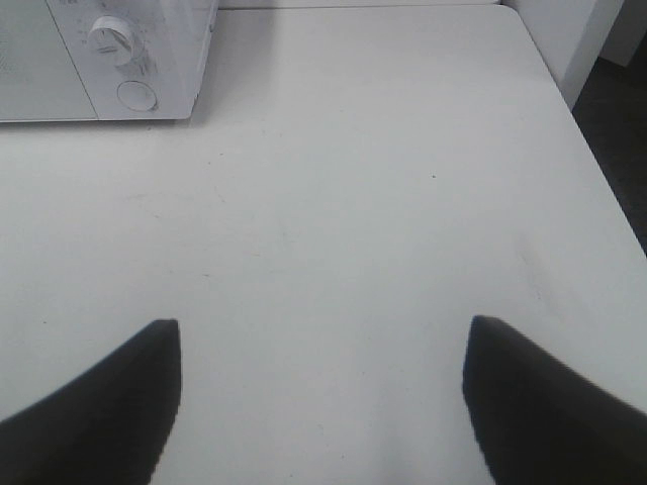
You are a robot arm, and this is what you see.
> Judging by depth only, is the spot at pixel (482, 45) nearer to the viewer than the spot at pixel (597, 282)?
No
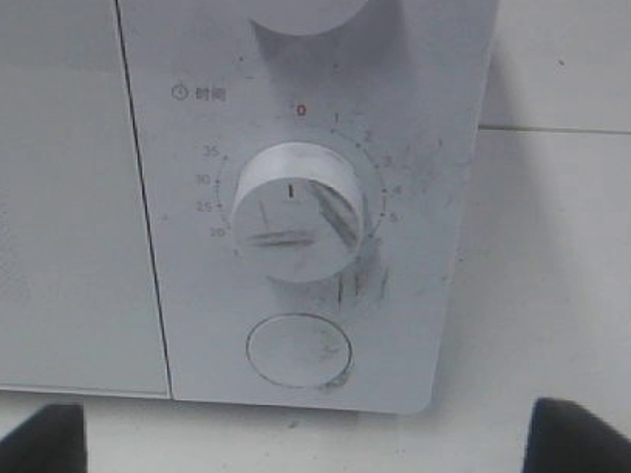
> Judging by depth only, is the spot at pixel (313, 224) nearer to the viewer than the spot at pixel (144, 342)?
Yes
